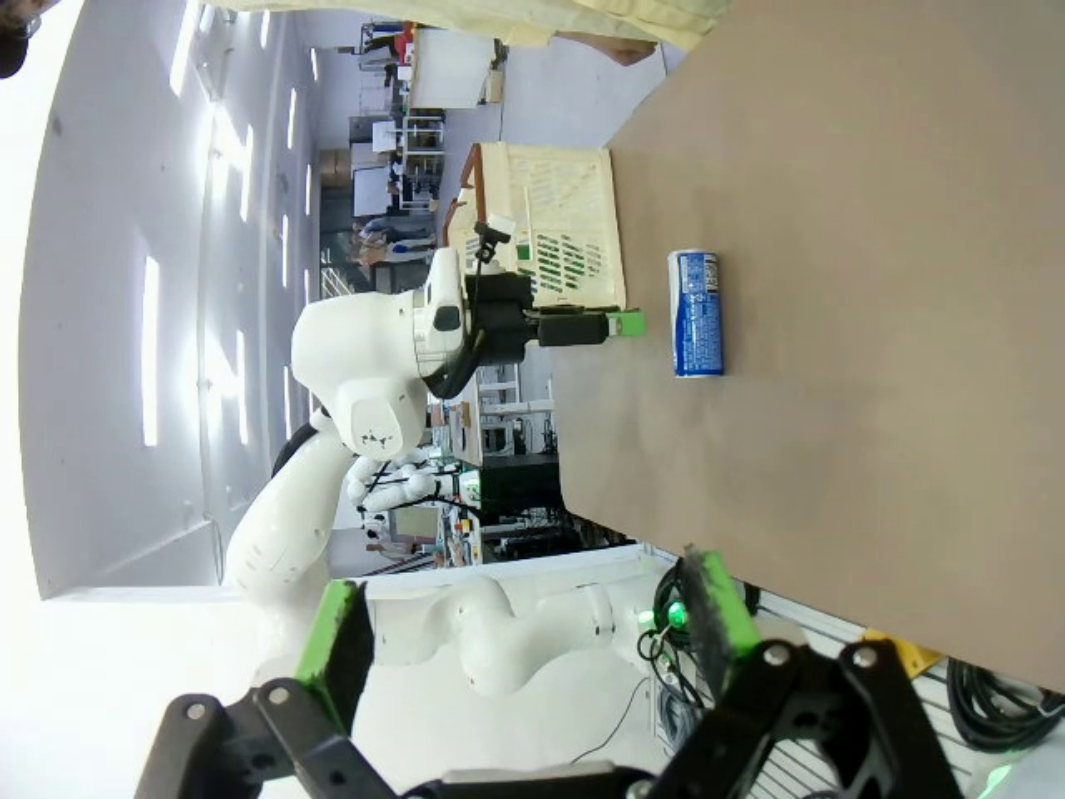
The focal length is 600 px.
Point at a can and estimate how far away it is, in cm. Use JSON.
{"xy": [693, 267], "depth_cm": 59.1}
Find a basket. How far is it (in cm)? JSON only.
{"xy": [553, 190], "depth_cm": 80.4}
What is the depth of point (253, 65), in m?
4.263
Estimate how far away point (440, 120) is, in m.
5.360
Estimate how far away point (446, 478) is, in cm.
322.3
